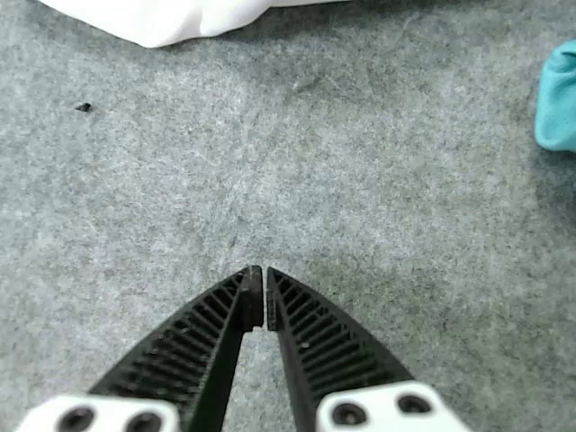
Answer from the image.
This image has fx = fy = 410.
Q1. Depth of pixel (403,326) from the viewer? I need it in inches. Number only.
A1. 5.2

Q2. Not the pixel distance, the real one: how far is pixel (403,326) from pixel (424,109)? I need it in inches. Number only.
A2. 2.9

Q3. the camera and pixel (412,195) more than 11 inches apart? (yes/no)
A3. No.

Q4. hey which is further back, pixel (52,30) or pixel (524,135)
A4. pixel (52,30)

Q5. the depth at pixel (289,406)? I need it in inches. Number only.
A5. 5.3

